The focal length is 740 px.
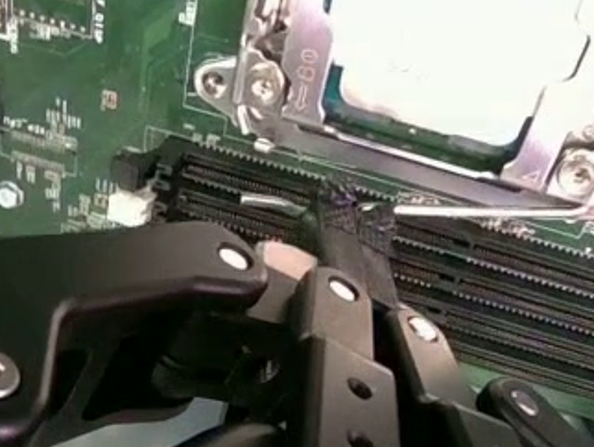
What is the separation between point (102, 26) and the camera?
169 mm

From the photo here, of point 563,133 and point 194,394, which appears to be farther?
point 563,133

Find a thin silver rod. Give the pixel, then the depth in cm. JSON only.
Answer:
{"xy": [476, 213], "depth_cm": 17.0}

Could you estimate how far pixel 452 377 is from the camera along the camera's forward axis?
0.115 meters

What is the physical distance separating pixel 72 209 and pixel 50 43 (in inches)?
1.74

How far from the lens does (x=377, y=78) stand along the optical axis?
15.4cm

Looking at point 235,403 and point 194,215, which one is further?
point 194,215

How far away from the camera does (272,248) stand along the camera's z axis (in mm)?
132

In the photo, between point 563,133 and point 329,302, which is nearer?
point 329,302

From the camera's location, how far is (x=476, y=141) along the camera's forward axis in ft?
0.519

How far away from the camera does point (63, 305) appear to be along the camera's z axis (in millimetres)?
84

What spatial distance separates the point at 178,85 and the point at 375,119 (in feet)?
0.154

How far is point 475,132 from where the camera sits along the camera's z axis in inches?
6.11

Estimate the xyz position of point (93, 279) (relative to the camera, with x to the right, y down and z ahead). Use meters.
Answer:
(-0.026, 0.007, 0.091)

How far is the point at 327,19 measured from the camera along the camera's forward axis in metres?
0.151

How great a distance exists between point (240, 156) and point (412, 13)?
53 millimetres

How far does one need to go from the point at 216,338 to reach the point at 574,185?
0.090 meters

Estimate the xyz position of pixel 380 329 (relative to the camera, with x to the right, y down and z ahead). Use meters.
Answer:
(0.014, 0.018, 0.123)
